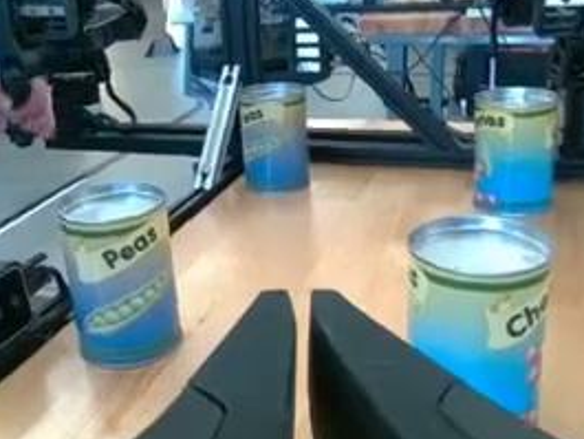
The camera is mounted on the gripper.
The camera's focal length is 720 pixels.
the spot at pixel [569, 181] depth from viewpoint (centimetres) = 70.2
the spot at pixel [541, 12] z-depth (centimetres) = 54.9
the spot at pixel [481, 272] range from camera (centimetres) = 32.8
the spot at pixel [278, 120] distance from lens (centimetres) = 71.4
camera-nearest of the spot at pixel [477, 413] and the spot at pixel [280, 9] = spot at pixel [477, 413]
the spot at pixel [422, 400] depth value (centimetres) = 7.4
